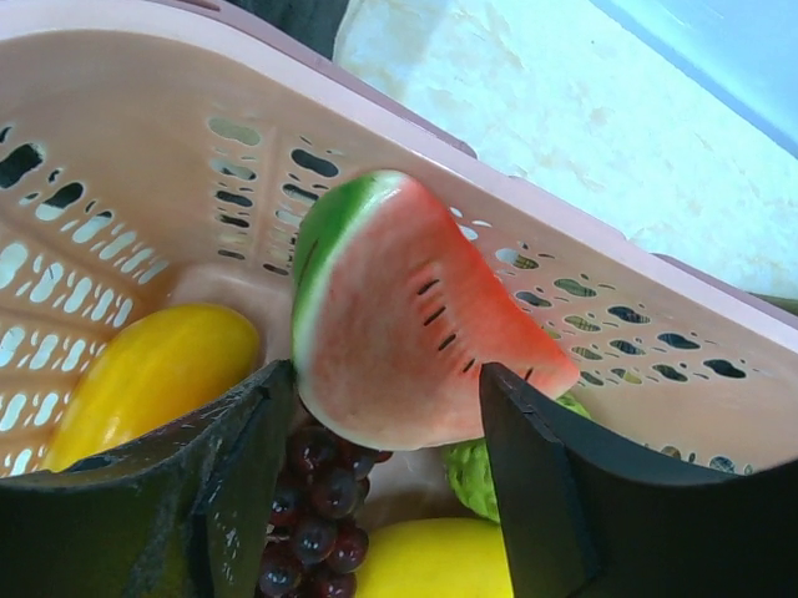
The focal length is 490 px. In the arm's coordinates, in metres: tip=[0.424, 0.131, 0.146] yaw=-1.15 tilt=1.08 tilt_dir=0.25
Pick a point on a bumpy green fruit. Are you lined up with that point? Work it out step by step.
Bumpy green fruit: at (466, 464)
Spot straight below the gripper: (381, 370)
Gap right in the image ≈ 0.064 m
Gap up in the image ≈ -0.042 m
Image right, in the arm's axes = (cos(yaw), sin(yaw)) = (cos(-1.15), sin(-1.15)) = (0.408, -0.913)
Image up, in the arm's axes = (-sin(yaw), cos(yaw)) = (0.913, 0.408)
Move = gap right × image right + gap up × image up = 0.064 × (0.408, -0.913) + (-0.042) × (0.913, 0.408) = (-0.012, -0.076) m
New position = tip + move = (0.424, 0.131) + (-0.012, -0.076) = (0.412, 0.055) m
Length of the move = √((-0.012)² + (-0.076)²) = 0.077 m
Lined up (within 0.02 m)? 0.077 ≥ 0.02, so no
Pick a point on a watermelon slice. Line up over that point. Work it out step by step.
Watermelon slice: at (403, 310)
Spot straight below the gripper: (381, 370)
Gap right in the image ≈ 0.002 m
Gap up in the image ≈ 0.017 m
Image right, in the arm's axes = (cos(yaw), sin(yaw)) = (cos(-1.15), sin(-1.15)) = (0.408, -0.913)
Image up, in the arm's axes = (-sin(yaw), cos(yaw)) = (0.913, 0.408)
Move = gap right × image right + gap up × image up = 0.002 × (0.408, -0.913) + 0.017 × (0.913, 0.408) = (0.016, 0.005) m
New position = tip + move = (0.424, 0.131) + (0.016, 0.005) = (0.440, 0.136) m
Length of the move = √(0.016² + 0.005²) = 0.017 m
Lined up already (within 0.02 m)? 0.017 < 0.02, so yes
